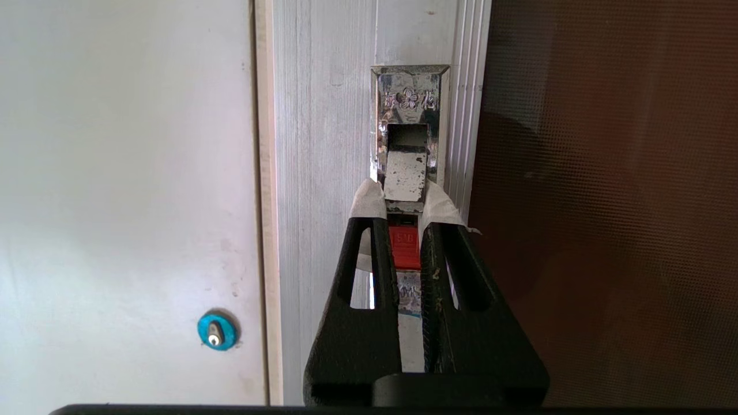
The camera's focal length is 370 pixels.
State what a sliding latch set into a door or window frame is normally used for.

It is used to keep the door or window securely closed.

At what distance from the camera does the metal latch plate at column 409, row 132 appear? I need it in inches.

Maybe 5.3 inches.

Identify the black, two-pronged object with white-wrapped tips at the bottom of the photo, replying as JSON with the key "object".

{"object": "gripper"}

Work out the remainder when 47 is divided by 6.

The remainder is 5, because 6 times 7 is 42.

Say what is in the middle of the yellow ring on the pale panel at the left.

The ring is blue; a small metal piece.

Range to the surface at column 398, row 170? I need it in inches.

The depth is 5.2 inches.

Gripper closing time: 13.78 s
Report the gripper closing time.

13.78 s

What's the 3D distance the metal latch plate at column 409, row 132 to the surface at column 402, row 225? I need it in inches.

Roughly 1.3 inches.

